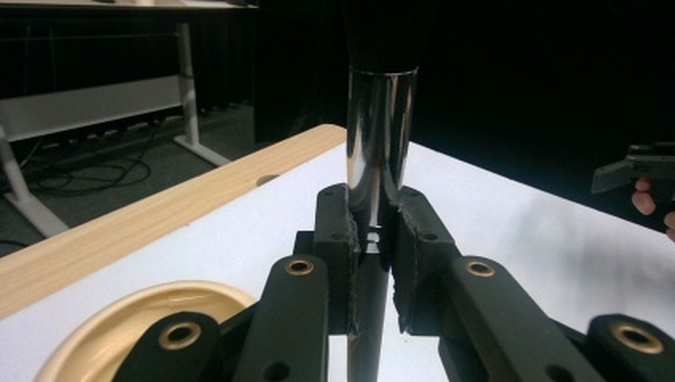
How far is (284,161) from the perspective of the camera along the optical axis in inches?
21.08

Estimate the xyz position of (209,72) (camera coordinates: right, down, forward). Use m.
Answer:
(-0.777, -0.719, 2.084)

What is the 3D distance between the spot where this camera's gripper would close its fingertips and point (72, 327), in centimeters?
26.3

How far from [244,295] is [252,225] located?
203 mm

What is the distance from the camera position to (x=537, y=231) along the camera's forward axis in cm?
42.7

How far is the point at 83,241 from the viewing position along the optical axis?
349 millimetres

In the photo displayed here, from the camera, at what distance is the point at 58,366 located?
0.135 metres

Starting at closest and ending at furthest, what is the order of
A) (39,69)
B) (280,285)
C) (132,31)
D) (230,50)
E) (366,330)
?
(280,285), (366,330), (39,69), (132,31), (230,50)

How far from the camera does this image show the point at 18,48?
4.174ft

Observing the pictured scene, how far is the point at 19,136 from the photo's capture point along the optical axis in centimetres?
128.6

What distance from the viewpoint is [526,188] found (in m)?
0.512

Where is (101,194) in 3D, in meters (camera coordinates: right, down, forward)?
(-0.975, 0.016, 1.413)

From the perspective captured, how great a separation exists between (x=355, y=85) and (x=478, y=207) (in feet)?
1.394

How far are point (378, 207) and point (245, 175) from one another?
16.75 inches

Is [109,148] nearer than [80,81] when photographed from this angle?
No

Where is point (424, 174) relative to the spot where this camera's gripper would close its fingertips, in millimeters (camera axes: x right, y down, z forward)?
(119, -32, 399)

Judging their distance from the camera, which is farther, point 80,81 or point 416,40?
point 80,81

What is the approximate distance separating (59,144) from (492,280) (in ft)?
6.955

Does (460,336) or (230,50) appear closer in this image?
(460,336)

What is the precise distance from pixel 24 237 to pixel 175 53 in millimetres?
996

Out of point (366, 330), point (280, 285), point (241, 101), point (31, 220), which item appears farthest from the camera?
point (241, 101)

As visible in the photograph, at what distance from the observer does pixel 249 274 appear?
1.038 ft

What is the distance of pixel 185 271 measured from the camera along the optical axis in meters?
0.309

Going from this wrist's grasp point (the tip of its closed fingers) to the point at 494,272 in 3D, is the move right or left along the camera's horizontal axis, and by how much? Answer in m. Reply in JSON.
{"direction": "right", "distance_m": 0.023}

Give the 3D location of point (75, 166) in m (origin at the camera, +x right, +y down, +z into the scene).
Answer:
(-1.185, -0.112, 1.549)

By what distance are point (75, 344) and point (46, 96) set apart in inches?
61.57

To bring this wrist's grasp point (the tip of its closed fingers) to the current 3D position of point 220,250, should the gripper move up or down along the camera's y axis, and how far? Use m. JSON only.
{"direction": "down", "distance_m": 0.051}
